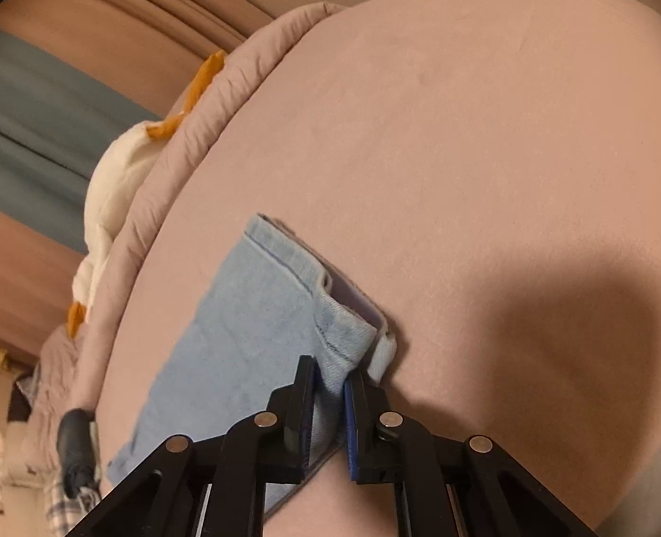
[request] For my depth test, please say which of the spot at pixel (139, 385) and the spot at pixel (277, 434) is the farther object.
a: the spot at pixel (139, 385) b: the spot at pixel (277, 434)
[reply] a
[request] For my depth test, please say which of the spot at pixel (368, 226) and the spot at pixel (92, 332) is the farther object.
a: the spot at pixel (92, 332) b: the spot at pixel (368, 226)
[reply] a
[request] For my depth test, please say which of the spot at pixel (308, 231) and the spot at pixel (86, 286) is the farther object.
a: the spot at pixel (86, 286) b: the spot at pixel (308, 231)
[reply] a
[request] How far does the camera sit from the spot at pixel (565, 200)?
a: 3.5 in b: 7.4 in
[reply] a
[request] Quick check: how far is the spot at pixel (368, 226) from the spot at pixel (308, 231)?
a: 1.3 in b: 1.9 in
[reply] b
